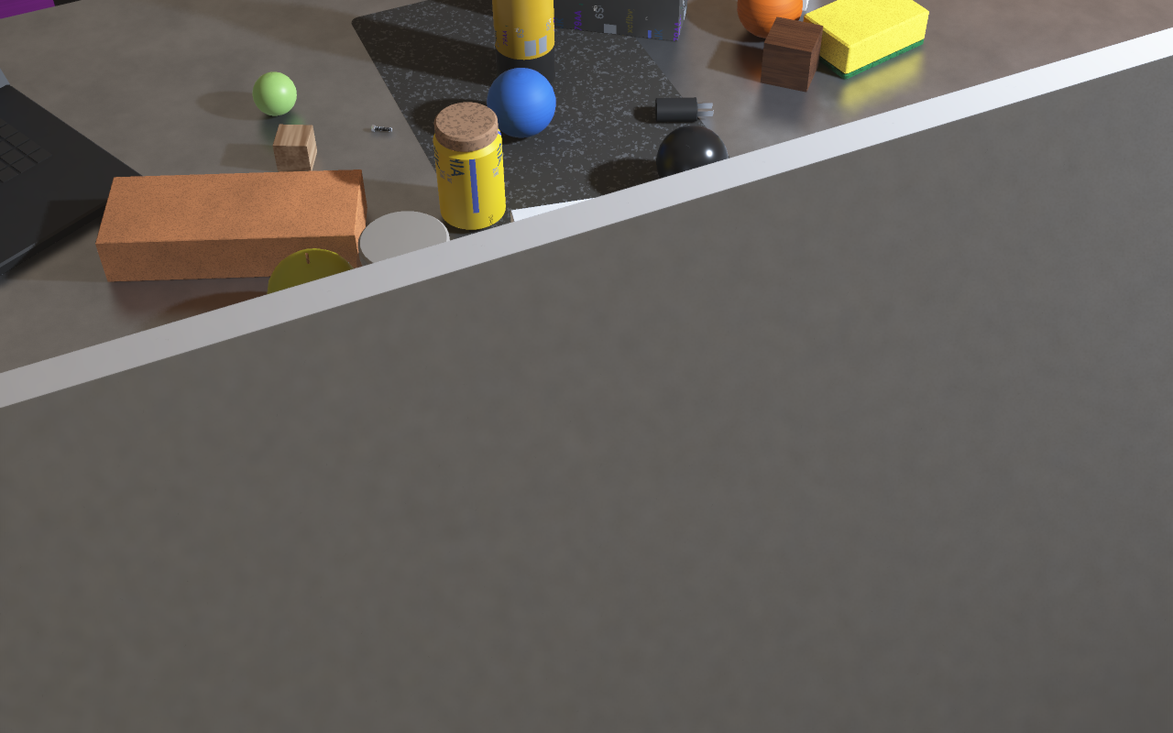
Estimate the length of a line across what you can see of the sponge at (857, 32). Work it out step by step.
Physical span ≈ 11.6 cm
Edge pixels: (820, 48), (920, 6)
Apparent span = √((920 - 820)² + (48 - 6)²) = 108 px
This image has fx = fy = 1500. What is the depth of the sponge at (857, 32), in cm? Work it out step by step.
Depth = focal length × physical span / apparent span = 1500 × 11.6 / 108 = 161.1 cm
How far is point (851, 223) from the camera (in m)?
0.76
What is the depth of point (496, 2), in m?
1.45
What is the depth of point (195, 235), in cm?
129.8
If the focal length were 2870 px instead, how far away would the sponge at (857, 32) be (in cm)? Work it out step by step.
Depth = focal length × physical span / apparent span = 2870 × 11.6 / 108 = 308.3 cm
